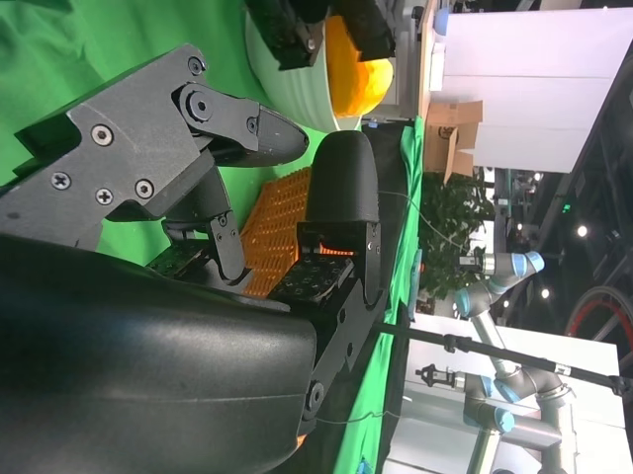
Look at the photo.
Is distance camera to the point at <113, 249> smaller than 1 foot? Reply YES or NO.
YES
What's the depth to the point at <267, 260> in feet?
1.1 feet
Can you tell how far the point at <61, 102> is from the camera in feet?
0.7 feet
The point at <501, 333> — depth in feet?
6.3 feet
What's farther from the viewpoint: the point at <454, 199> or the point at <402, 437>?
the point at <454, 199>
